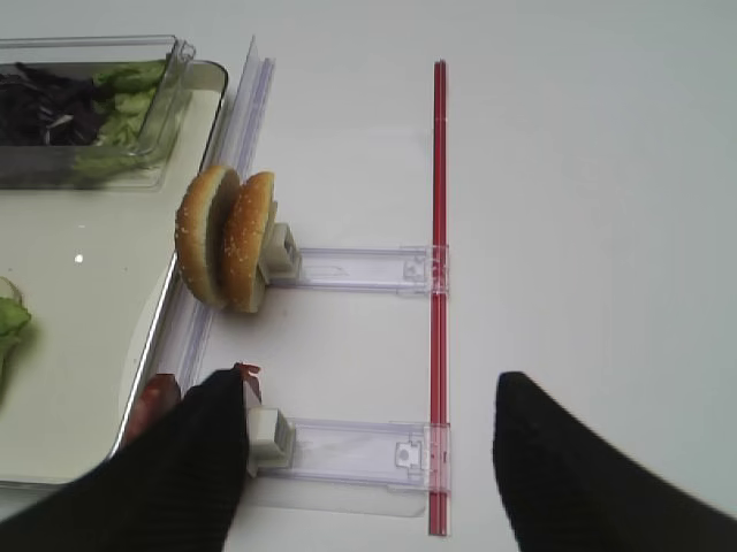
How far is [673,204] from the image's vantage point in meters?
0.426

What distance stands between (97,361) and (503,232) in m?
0.298

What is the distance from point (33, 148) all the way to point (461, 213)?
325mm

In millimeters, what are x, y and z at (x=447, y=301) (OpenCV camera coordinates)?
(53, 30, 390)

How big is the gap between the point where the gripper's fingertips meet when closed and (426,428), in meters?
0.236

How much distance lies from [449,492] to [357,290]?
0.146 metres

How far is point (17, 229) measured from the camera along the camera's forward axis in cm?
44.6

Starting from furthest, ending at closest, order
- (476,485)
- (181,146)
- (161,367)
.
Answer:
1. (181,146)
2. (161,367)
3. (476,485)

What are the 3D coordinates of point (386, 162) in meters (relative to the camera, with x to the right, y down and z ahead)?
(0.012, -0.080, 0.465)

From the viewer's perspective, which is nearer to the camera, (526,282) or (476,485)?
(476,485)

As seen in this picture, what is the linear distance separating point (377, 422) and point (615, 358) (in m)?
0.157

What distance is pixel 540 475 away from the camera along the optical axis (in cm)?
9.2

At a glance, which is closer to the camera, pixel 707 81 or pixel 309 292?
pixel 309 292

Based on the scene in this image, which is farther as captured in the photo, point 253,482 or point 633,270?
point 633,270

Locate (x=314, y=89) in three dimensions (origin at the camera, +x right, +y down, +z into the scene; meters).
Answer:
(-0.052, -0.156, 0.519)

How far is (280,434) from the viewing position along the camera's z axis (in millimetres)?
312

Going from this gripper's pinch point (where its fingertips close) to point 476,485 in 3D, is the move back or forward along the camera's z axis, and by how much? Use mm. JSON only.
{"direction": "forward", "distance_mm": 204}

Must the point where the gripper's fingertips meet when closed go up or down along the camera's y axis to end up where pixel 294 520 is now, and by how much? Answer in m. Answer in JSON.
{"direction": "down", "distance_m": 0.114}

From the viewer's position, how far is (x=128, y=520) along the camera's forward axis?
2.65 inches

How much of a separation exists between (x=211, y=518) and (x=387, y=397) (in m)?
0.263

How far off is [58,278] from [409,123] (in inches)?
11.94

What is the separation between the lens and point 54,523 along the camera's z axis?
0.066 meters

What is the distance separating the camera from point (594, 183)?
0.441 meters

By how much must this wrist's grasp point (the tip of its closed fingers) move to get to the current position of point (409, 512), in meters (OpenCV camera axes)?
(0.021, 0.110, 0.198)

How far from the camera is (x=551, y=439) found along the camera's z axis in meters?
0.088

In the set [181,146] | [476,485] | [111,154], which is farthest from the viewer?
[181,146]

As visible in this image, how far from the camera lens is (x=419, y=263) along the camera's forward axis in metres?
0.408
